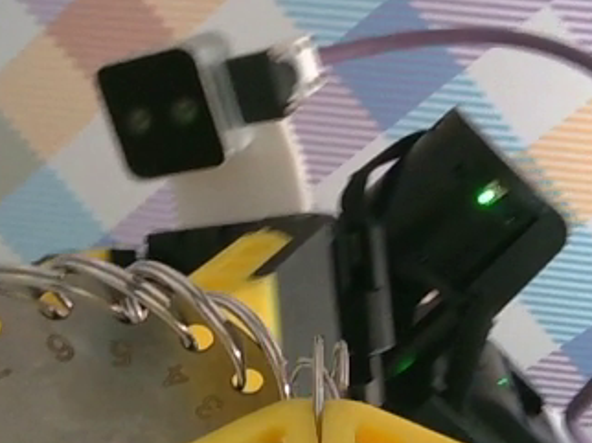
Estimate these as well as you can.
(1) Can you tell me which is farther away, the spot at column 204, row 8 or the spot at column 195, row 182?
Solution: spot at column 204, row 8
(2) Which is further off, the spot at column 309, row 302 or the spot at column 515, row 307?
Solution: spot at column 515, row 307
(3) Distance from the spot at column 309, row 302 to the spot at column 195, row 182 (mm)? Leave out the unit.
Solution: 79
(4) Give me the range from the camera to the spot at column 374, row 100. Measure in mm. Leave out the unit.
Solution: 624
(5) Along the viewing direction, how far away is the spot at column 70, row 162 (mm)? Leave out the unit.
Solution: 676
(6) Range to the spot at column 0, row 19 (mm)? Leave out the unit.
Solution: 639
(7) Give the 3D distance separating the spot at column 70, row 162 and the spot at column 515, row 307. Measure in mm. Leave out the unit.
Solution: 435
